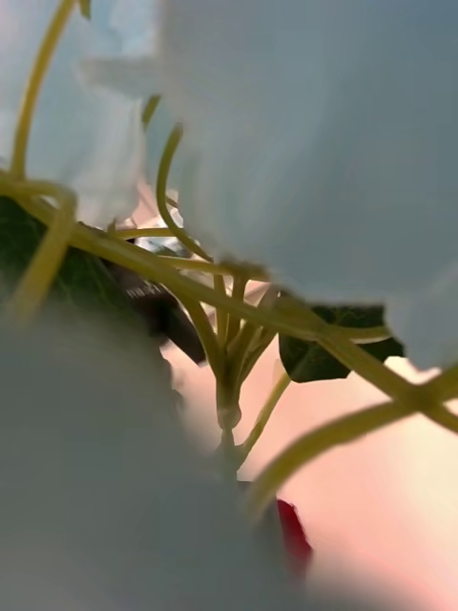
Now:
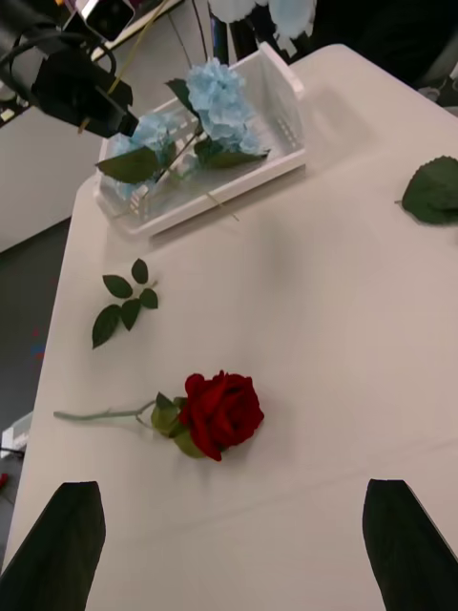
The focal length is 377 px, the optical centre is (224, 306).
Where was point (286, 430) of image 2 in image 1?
[341, 569]
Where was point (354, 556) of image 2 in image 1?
out of view
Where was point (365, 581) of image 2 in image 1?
out of view
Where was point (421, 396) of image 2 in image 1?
out of view
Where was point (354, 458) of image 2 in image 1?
out of view
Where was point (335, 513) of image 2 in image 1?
out of view
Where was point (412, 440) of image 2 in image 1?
out of view
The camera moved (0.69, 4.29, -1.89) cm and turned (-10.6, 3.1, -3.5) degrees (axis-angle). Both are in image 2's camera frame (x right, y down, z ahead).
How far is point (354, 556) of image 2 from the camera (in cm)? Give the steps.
Same point in image 1: out of view, so can't triangulate
Depth by eye ~ 29.1 cm
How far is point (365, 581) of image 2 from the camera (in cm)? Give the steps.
Same point in image 1: out of view, so can't triangulate
Depth by eye ~ 27.8 cm
